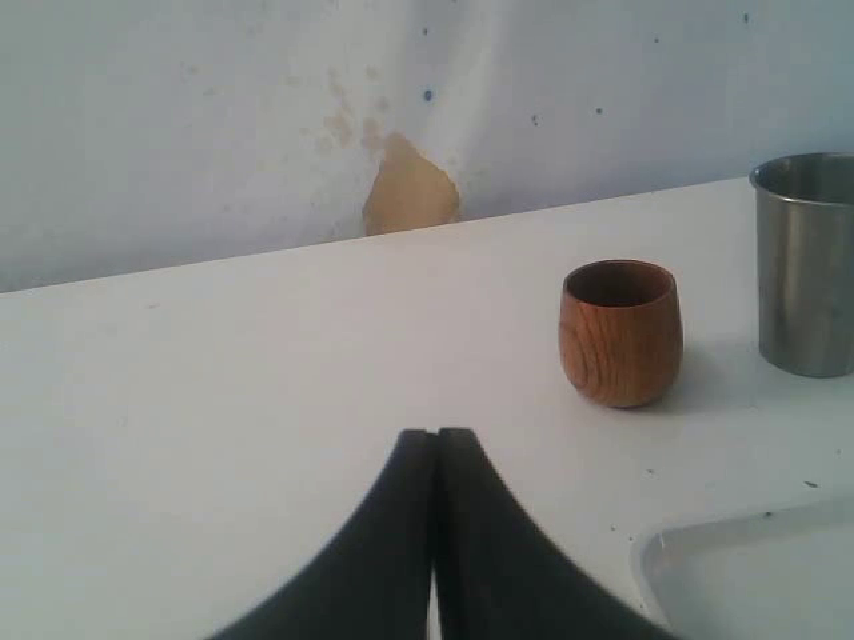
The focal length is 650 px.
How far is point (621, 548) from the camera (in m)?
0.324
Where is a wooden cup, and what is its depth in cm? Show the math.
Pixel: (621, 335)
Endpoints: (620, 260), (620, 408)
Size in pixels = 408 - 260 = 148 px
Real size ≈ 9.4 cm
Distance from the camera = focal length × real size / size in pixels = 650 × 9.4 / 148 = 41.3 cm
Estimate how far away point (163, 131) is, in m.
0.701
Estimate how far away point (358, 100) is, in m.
0.700
